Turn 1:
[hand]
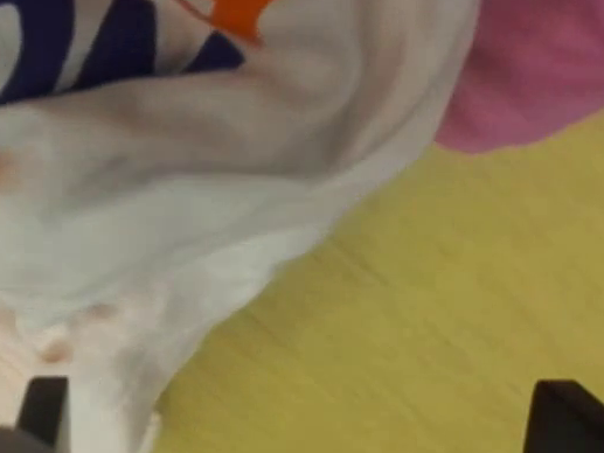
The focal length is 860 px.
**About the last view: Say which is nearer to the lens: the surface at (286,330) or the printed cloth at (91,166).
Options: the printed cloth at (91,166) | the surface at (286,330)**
the printed cloth at (91,166)

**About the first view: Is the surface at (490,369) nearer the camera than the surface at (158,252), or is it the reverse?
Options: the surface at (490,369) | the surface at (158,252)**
the surface at (158,252)

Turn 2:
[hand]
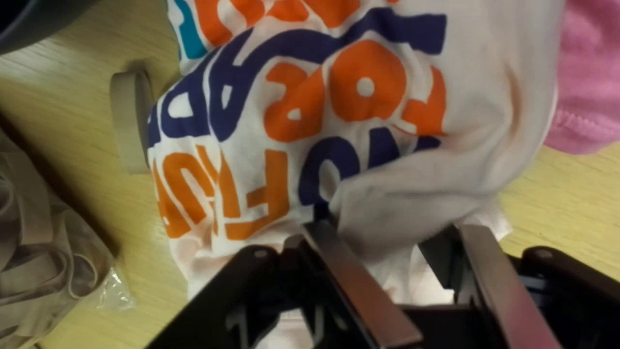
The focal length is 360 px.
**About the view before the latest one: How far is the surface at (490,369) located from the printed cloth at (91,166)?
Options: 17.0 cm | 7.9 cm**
17.0 cm

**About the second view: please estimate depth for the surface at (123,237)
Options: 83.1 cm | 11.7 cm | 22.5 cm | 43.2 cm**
22.5 cm

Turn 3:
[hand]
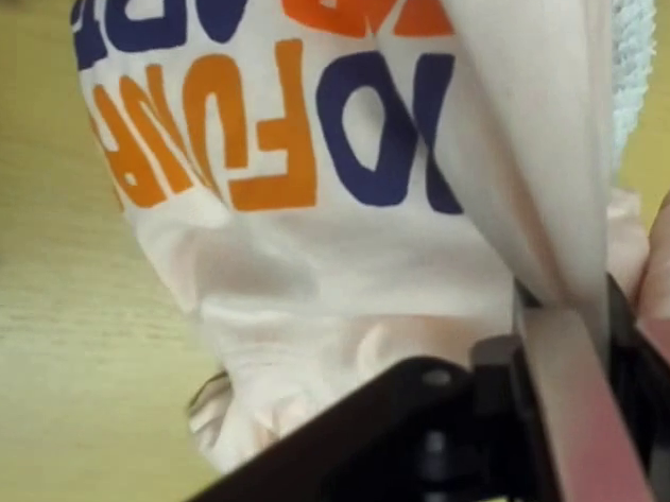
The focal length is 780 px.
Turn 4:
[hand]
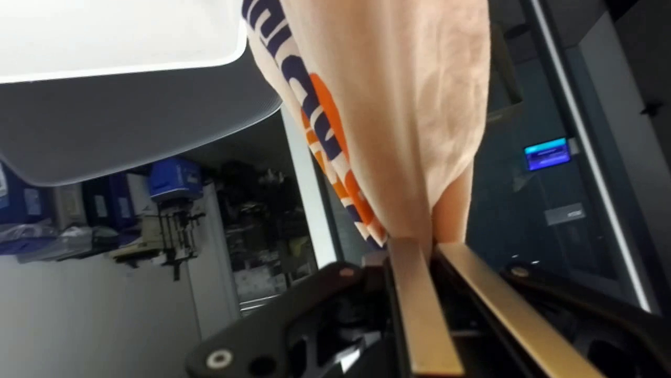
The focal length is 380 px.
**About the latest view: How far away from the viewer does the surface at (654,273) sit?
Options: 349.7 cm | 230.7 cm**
230.7 cm

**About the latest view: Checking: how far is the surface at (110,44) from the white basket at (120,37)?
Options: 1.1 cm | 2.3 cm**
1.1 cm

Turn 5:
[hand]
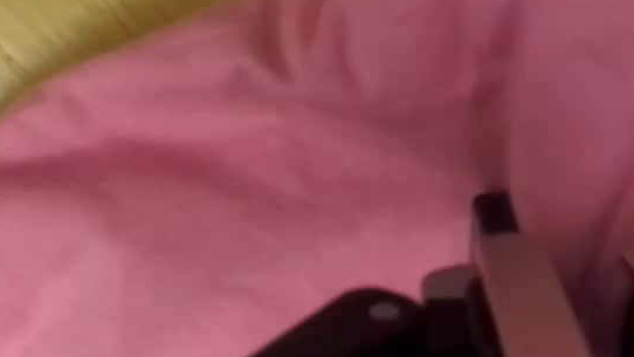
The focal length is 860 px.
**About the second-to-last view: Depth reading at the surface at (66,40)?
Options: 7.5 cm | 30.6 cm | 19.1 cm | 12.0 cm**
30.6 cm

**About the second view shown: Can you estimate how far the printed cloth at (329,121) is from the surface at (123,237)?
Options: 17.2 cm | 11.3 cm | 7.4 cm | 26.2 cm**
17.2 cm

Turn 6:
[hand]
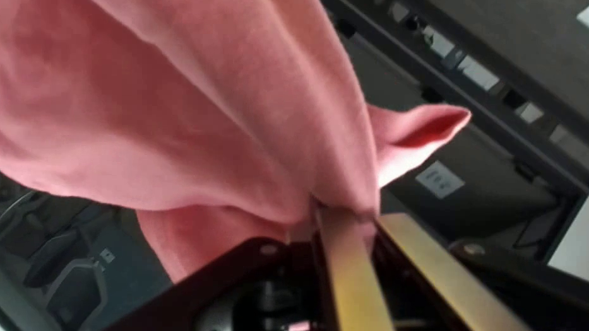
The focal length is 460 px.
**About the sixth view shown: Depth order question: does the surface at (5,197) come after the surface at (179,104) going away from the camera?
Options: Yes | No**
Yes

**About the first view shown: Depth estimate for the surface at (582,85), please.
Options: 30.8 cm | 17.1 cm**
17.1 cm

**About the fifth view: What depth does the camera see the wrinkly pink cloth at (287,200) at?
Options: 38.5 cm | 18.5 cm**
18.5 cm

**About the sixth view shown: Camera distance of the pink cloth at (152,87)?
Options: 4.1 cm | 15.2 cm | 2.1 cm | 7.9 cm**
15.2 cm

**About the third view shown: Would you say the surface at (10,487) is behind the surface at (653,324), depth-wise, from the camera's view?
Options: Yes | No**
Yes

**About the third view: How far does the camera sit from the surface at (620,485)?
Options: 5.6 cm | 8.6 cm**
8.6 cm

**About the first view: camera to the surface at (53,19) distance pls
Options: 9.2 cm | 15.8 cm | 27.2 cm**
15.8 cm

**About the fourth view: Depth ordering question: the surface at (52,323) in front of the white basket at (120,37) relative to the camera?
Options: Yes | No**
No

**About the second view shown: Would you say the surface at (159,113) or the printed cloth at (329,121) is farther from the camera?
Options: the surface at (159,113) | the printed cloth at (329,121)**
the surface at (159,113)

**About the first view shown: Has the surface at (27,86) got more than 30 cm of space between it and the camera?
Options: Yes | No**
No

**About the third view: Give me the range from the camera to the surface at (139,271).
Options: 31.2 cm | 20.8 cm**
31.2 cm

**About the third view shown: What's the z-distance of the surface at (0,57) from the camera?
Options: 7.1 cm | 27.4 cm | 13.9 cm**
27.4 cm

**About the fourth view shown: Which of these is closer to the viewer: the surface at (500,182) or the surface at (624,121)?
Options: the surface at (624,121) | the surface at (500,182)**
the surface at (624,121)

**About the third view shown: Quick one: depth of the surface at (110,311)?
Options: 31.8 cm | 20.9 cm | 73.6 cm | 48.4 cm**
31.8 cm

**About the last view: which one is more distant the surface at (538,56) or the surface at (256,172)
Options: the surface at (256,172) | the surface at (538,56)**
the surface at (538,56)

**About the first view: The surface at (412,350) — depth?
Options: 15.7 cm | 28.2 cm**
28.2 cm

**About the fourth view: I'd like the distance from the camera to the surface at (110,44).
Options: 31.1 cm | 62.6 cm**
31.1 cm

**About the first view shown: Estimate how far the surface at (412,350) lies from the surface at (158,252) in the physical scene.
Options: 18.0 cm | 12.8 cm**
12.8 cm

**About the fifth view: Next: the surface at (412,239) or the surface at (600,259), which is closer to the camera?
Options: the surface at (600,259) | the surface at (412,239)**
the surface at (600,259)

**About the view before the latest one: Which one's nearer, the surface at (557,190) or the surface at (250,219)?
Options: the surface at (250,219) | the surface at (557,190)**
the surface at (557,190)

